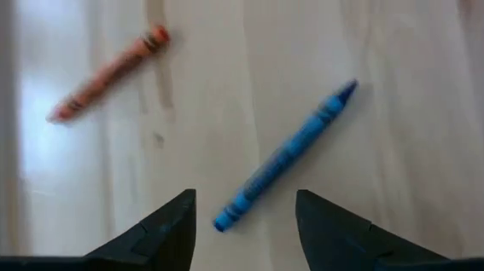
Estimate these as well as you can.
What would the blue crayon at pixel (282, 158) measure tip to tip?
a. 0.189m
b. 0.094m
b
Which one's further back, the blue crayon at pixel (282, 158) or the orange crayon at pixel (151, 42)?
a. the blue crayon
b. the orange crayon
b
